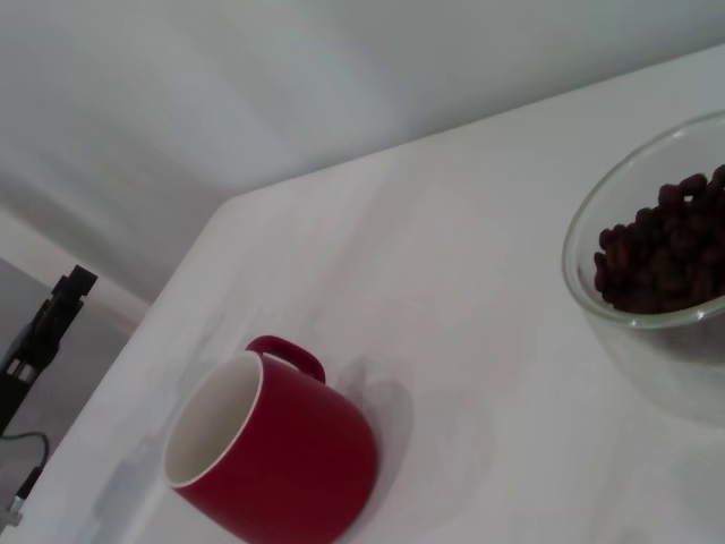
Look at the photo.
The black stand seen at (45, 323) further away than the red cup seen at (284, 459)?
yes
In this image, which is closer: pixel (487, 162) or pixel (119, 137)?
Pixel (487, 162), it seems.
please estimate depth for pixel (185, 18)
Maybe 22.8 inches.
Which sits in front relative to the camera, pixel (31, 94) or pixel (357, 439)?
Pixel (357, 439) is closer.
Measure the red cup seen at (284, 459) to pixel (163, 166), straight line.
Around 23.9 inches.
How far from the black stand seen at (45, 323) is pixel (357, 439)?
Estimated: 10.6 inches.
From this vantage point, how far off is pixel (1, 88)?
Somewhere near 32.3 inches.
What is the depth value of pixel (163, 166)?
The camera is 33.1 inches from pixel (163, 166).
